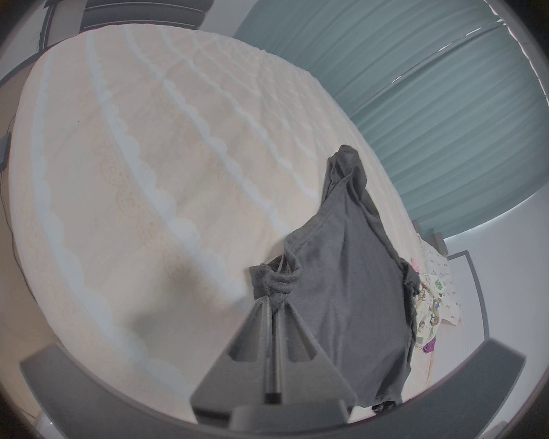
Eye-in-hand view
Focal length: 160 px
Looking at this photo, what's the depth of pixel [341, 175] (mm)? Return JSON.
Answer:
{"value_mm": 270}
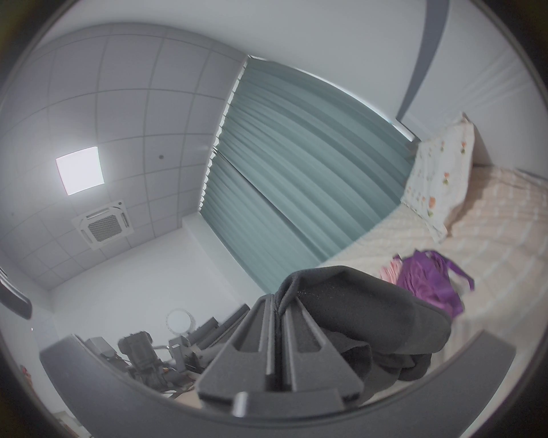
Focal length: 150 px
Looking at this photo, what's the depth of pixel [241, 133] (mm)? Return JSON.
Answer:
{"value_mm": 1954}
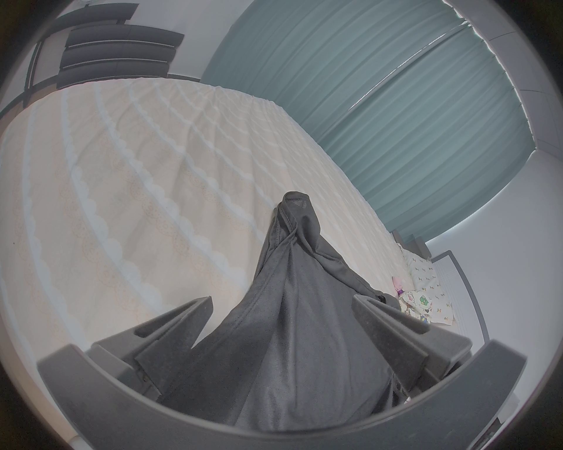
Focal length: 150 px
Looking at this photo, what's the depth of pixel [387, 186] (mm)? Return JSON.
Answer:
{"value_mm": 1285}
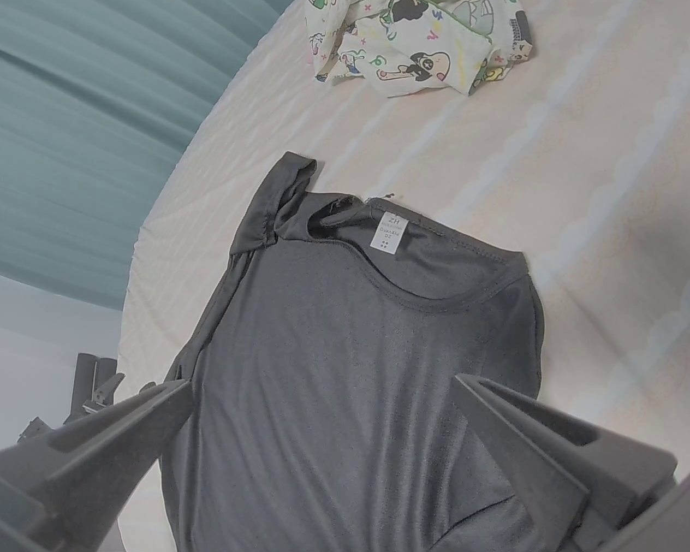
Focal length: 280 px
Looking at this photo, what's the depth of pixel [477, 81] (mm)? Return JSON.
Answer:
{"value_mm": 204}
